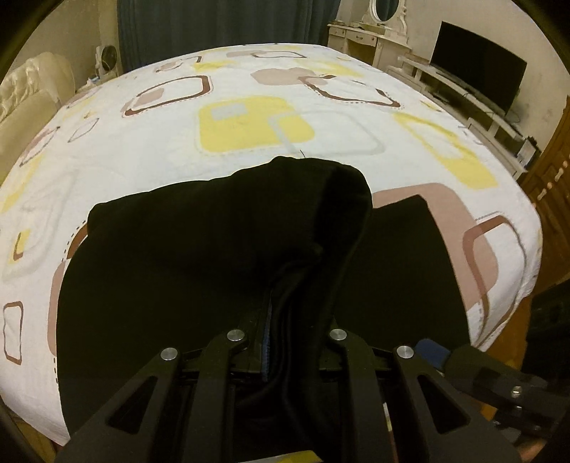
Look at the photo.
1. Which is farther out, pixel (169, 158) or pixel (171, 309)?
pixel (169, 158)
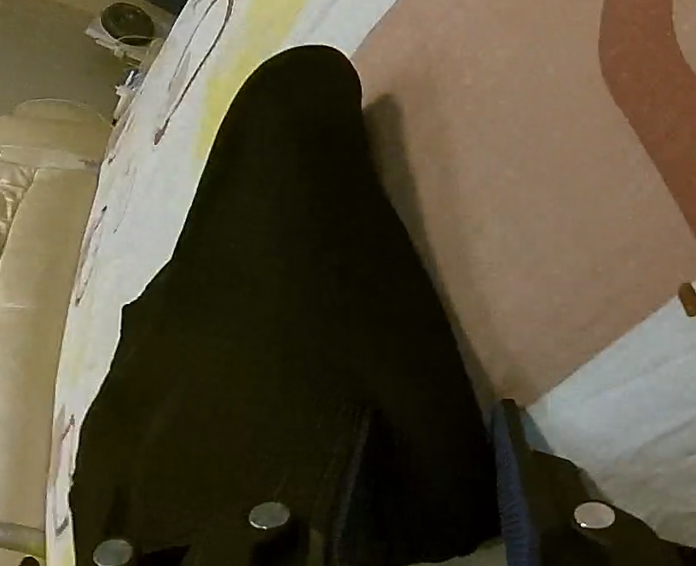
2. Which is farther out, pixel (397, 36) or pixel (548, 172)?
pixel (397, 36)
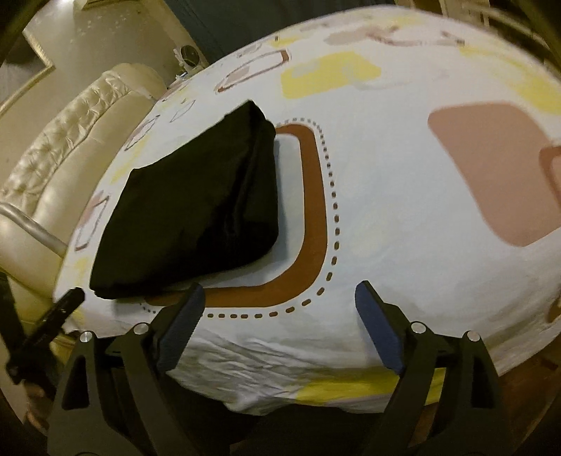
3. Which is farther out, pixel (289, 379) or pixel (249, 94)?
pixel (249, 94)
